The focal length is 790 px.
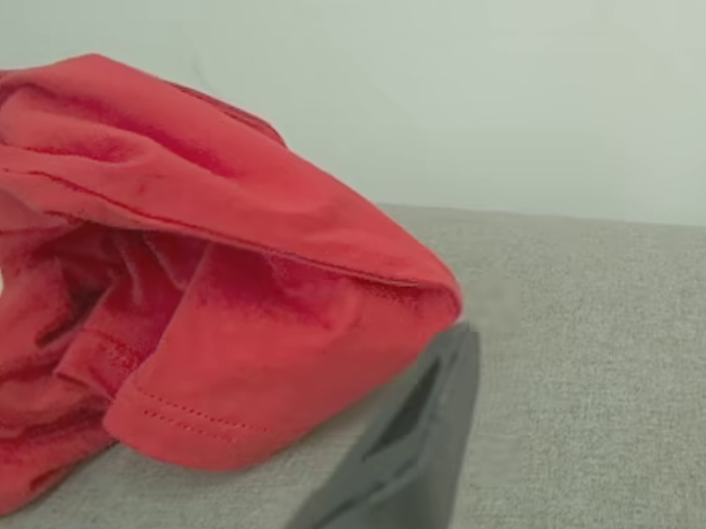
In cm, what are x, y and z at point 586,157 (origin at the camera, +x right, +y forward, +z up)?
(18.4, 62.2, 8.9)

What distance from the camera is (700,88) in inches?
22.42

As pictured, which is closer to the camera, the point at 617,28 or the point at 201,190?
the point at 201,190

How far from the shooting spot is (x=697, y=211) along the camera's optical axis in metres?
0.61

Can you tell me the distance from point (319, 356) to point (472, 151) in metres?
0.42

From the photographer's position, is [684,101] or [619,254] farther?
[684,101]

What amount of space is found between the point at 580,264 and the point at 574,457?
5.84 inches

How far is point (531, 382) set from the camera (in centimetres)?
29.6

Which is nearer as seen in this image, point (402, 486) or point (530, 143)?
point (402, 486)

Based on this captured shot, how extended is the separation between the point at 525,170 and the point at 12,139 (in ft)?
1.42

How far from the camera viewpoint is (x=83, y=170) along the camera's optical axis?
0.843 ft

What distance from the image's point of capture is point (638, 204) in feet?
2.04

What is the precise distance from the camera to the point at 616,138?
0.61 m

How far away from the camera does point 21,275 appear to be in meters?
0.30

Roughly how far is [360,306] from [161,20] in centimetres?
49.6

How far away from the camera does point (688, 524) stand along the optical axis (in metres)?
0.22

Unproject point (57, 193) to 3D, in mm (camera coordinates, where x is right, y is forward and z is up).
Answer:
(-78, 258, 19)
